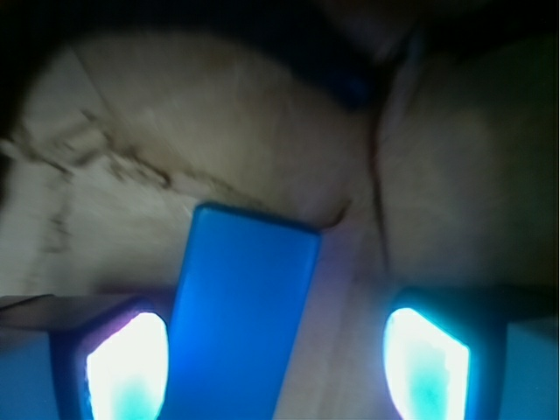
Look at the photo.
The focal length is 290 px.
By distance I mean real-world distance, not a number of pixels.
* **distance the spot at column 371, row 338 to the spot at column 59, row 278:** 0.09 m
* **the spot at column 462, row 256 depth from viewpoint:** 0.08 m
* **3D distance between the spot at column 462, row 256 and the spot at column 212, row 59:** 0.09 m
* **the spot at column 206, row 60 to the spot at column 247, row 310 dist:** 0.07 m
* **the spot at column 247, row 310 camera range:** 0.07 m
